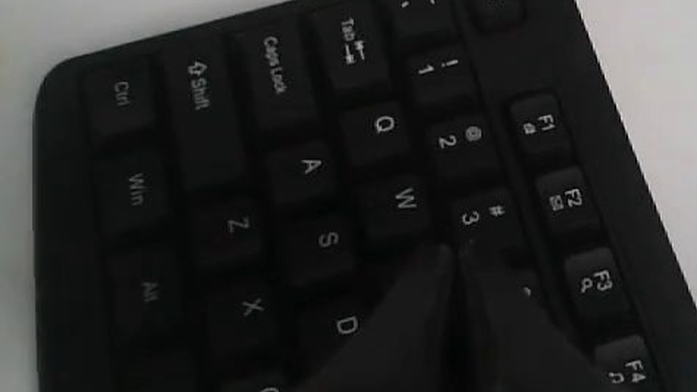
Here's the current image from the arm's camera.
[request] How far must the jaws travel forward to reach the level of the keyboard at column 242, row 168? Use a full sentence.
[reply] Projected onto the approach axis, the distance from the fingertips to the keyboard at column 242, row 168 comes to 5.5 centimetres.
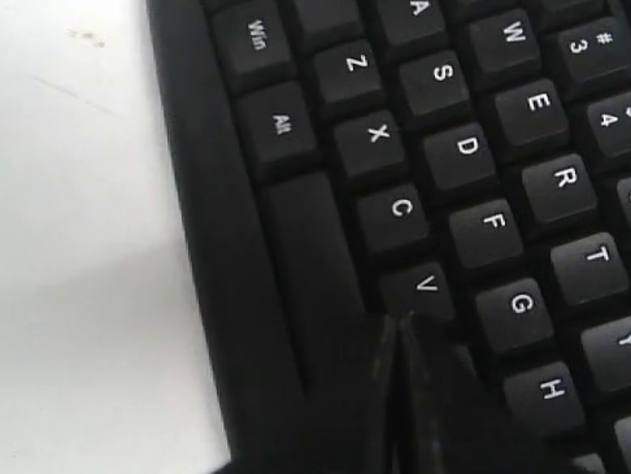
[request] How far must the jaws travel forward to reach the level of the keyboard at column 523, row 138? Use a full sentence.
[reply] Projected onto the approach axis, the distance from the fingertips to the keyboard at column 523, row 138 comes to 4.4 centimetres.
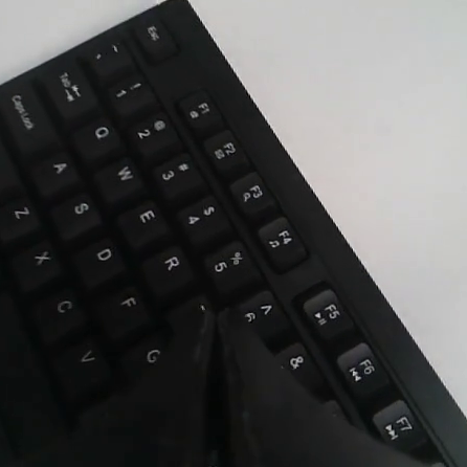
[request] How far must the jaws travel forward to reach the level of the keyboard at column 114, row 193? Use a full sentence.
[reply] Projected onto the approach axis, the distance from the fingertips to the keyboard at column 114, row 193 comes to 7.5 centimetres.
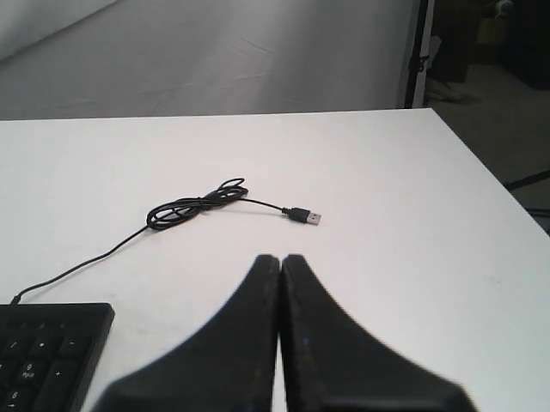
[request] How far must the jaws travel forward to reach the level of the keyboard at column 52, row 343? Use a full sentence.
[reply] Projected onto the approach axis, the distance from the fingertips to the keyboard at column 52, row 343 comes to 13.2 centimetres.
